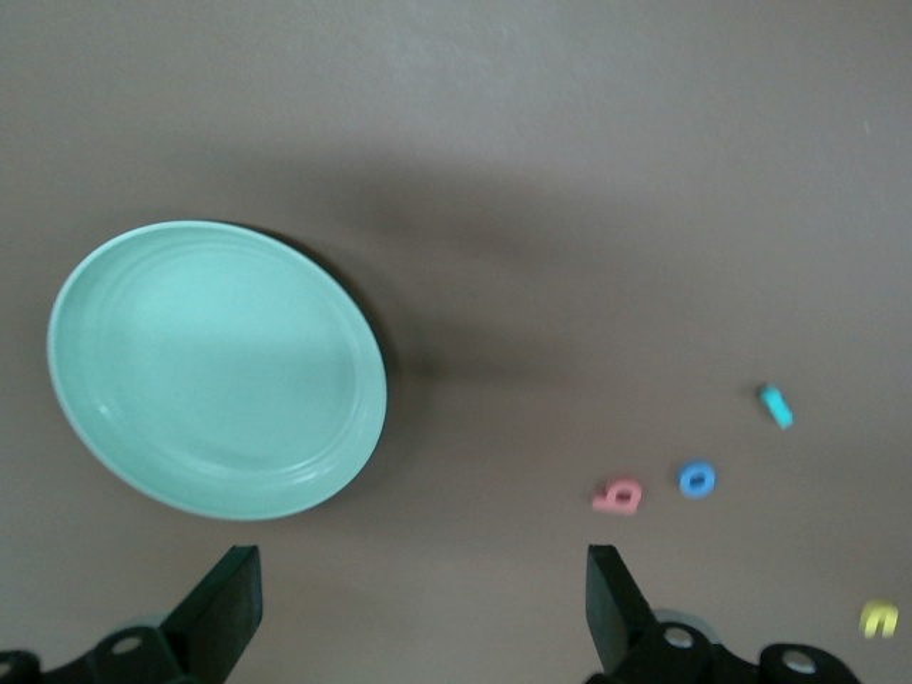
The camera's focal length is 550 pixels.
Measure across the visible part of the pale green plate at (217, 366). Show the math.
Real size ≈ 19.7 cm
Edges: (60, 291), (373, 448)
Apparent size = √((373 − 60)² + (448 − 291)²) = 350 px
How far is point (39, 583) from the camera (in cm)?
42.5
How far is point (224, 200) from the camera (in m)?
0.312
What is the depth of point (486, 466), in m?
0.382
